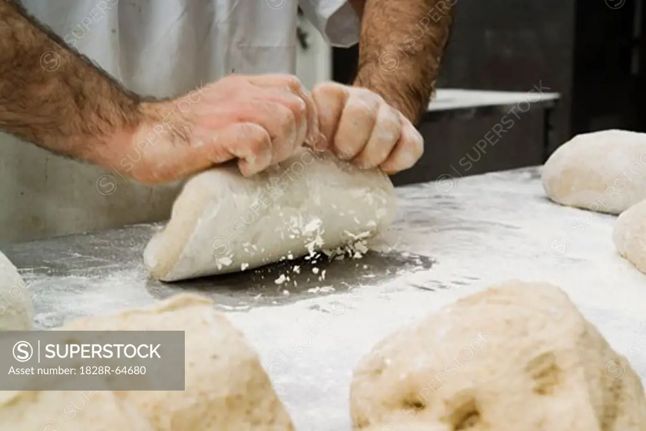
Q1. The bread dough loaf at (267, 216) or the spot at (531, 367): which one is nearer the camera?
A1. spot at (531, 367)

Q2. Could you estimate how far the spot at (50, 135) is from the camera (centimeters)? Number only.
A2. 102.3

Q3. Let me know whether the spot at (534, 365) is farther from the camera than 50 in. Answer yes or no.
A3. No

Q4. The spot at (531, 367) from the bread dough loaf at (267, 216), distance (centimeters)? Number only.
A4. 35.1

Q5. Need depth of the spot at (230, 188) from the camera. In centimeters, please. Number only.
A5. 95.5

